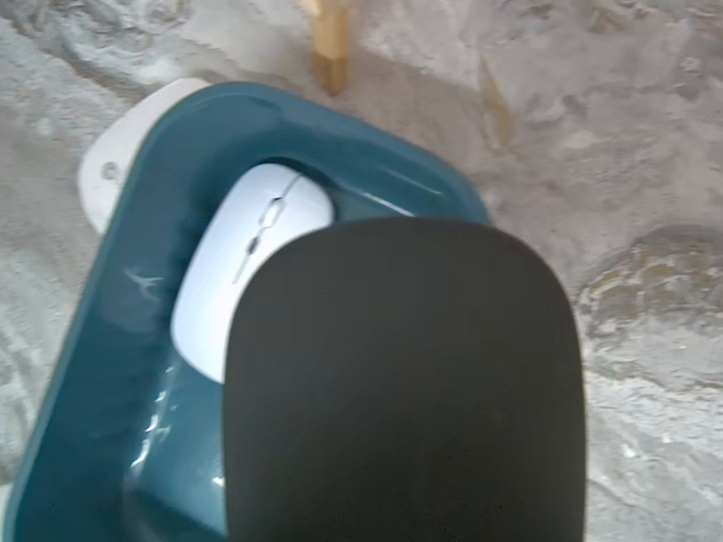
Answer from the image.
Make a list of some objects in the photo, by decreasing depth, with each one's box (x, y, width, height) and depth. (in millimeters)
- white plastic object: [77, 77, 132, 157]; 240 mm
- white computer mouse: [171, 164, 162, 219]; 226 mm

